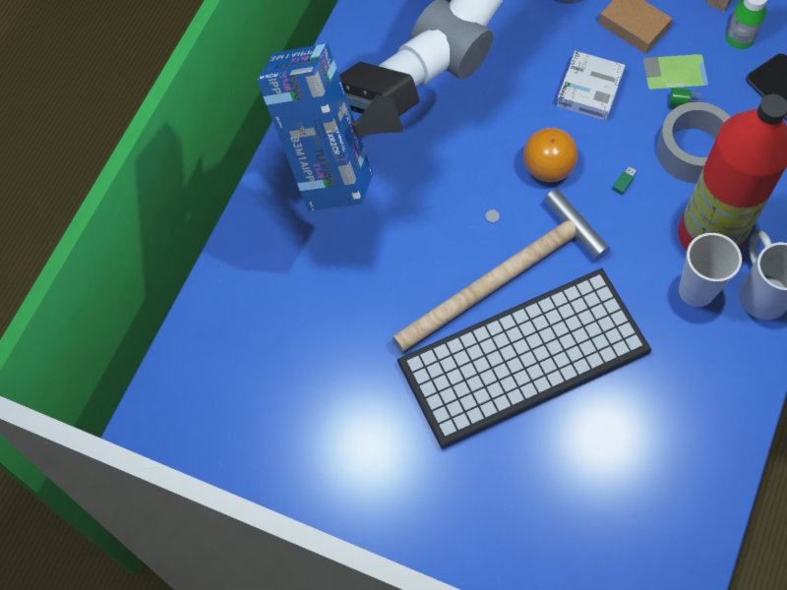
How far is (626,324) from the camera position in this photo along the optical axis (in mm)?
1491

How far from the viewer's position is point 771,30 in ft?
5.56

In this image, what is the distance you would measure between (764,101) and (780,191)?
33.6 centimetres

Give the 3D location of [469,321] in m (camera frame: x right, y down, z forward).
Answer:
(0.100, 0.034, 1.516)

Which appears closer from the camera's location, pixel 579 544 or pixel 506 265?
pixel 579 544

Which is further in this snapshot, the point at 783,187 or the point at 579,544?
the point at 783,187

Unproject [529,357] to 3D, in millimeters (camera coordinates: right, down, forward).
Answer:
(174, 80, 1475)

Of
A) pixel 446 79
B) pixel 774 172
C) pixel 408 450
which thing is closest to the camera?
pixel 774 172

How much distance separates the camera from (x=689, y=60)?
167.5cm

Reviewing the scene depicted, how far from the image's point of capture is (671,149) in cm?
156.0

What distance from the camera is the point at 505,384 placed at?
57.49 inches

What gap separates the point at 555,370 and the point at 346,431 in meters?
0.28

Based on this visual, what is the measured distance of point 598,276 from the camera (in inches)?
59.81

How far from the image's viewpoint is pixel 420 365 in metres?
1.47

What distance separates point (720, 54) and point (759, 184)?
0.40 metres

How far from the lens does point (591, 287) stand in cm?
151.3

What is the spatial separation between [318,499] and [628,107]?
70.9 cm

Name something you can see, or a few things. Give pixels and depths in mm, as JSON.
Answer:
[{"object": "box", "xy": [590, 86], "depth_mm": 1632}, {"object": "bottle", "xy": [738, 174], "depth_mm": 1340}]
